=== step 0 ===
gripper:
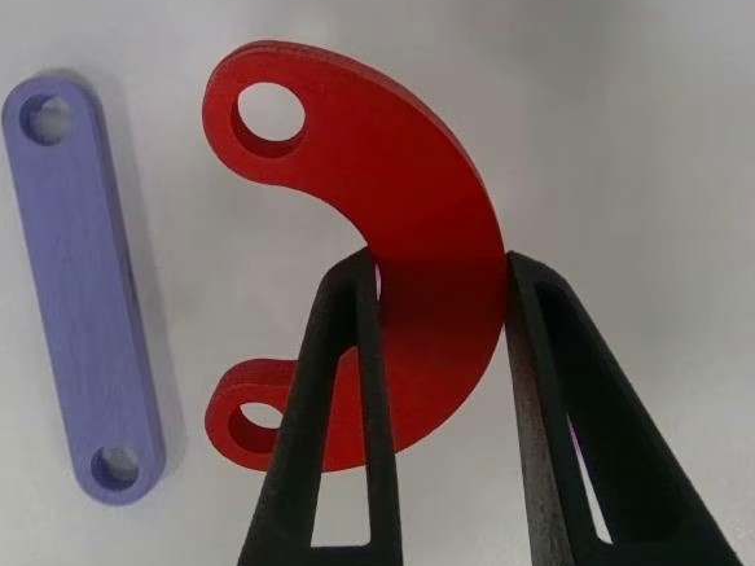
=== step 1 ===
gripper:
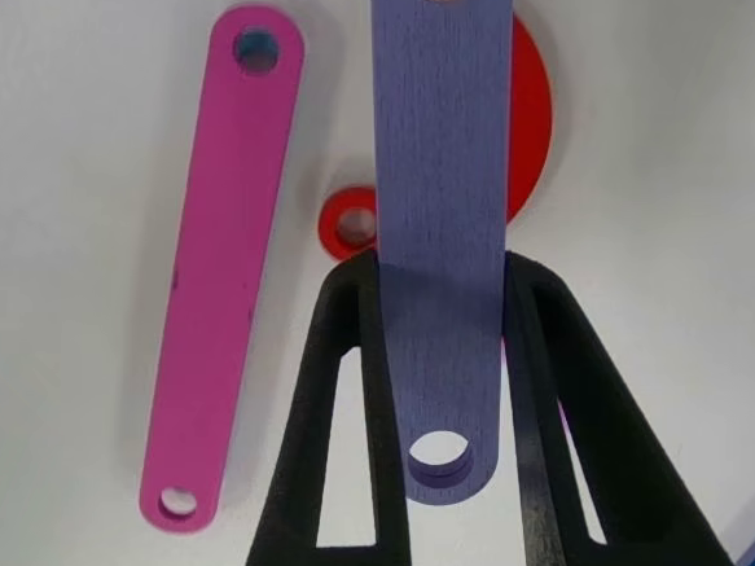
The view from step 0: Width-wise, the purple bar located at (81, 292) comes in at 0.8 inches.
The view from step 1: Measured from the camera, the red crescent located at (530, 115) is 7.3 inches away.
